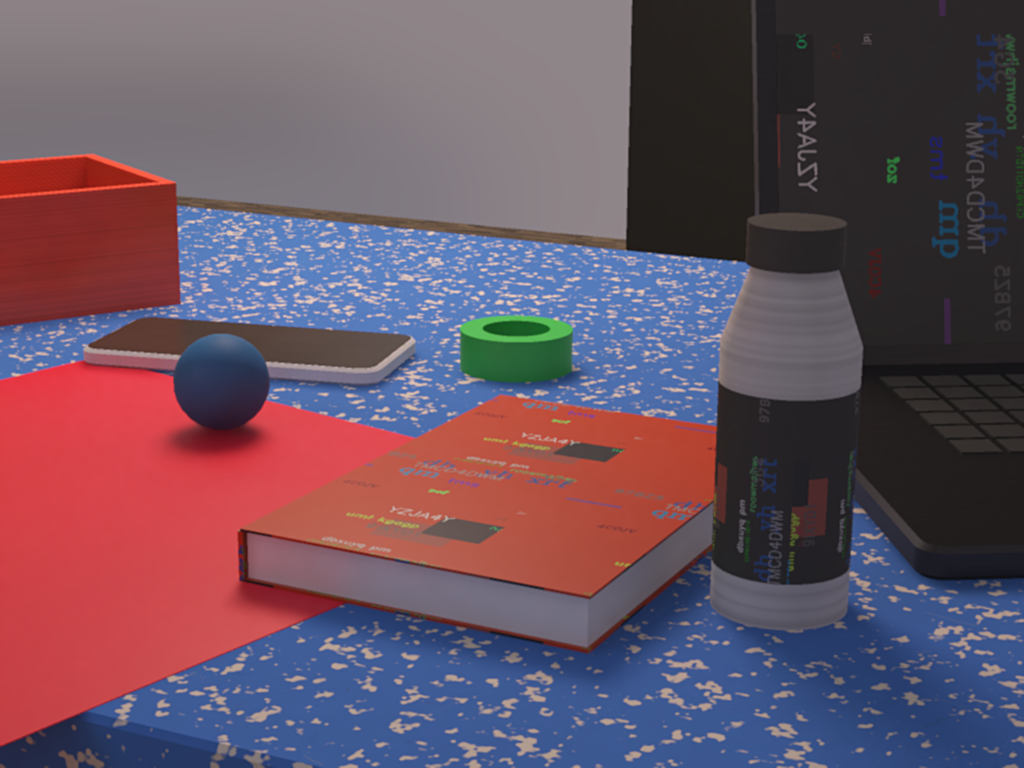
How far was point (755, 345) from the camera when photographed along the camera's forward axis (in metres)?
0.570

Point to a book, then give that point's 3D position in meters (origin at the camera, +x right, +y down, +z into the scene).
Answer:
(504, 523), at (-0.002, 0.046, 0.625)

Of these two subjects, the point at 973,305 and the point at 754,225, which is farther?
the point at 973,305

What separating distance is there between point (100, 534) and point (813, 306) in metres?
0.265

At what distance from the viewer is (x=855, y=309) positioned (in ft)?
2.803

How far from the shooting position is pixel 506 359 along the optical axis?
2.836ft

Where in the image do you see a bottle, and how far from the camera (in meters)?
(787,430), 0.571 meters

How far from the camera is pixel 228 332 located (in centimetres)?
91.9

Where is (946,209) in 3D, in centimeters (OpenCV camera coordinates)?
(19.7, -7.9, 85.8)

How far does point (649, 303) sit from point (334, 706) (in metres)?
0.527

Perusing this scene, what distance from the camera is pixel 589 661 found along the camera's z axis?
56.4cm

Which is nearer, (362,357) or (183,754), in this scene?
(183,754)

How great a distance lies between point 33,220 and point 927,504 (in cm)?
50.2

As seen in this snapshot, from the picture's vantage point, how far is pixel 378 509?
25.09 inches

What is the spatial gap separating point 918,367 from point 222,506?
1.091ft

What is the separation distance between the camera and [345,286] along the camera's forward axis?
3.481ft

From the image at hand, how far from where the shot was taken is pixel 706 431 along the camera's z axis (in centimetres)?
72.9

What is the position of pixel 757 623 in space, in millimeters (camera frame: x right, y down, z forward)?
(76, 74, 590)

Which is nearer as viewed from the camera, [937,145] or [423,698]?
[423,698]
